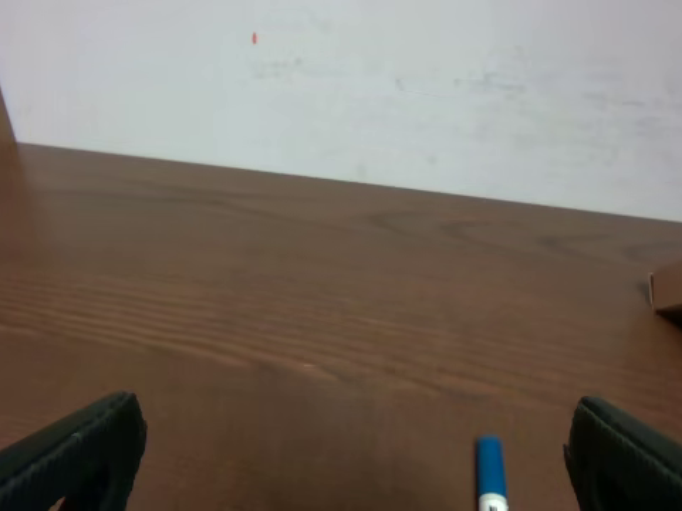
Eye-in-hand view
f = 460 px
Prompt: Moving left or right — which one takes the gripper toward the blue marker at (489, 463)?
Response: Right

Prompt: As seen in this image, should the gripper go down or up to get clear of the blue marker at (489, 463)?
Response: Up

